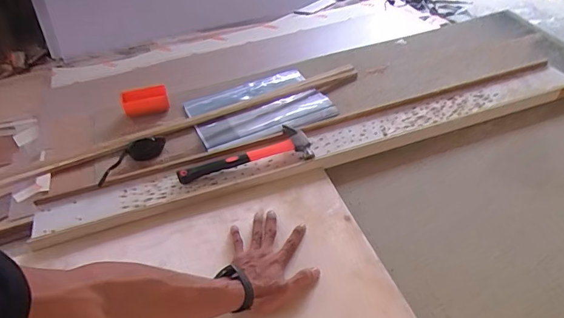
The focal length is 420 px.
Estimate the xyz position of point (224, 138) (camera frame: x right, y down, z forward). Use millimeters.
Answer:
(-131, -46, 954)

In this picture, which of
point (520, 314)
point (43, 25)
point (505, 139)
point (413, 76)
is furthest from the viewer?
point (43, 25)

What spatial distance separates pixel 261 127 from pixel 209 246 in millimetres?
353

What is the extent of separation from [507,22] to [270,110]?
0.819 m

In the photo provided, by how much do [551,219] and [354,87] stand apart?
0.544m

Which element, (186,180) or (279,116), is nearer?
(186,180)

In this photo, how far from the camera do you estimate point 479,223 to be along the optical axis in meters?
0.727

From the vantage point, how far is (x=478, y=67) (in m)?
1.137

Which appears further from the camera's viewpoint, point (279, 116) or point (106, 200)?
point (279, 116)

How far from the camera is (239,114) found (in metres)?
1.007

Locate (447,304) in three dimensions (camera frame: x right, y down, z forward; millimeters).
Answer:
(244, 214, 623)

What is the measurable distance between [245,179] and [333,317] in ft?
1.030

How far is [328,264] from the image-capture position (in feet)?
2.221

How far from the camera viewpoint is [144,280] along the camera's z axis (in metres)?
0.430

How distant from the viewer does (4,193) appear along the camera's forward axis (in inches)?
79.65

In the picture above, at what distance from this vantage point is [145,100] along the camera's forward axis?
3.330 ft

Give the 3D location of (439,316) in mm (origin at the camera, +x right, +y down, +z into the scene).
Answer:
(228, 227, 609)

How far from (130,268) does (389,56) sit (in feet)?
3.220

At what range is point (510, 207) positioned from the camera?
0.758 m

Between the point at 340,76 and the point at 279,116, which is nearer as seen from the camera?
the point at 279,116

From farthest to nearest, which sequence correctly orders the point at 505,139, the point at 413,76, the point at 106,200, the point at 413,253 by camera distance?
the point at 413,76 → the point at 505,139 → the point at 106,200 → the point at 413,253

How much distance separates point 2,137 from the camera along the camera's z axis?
2266mm

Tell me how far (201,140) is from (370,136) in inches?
14.78
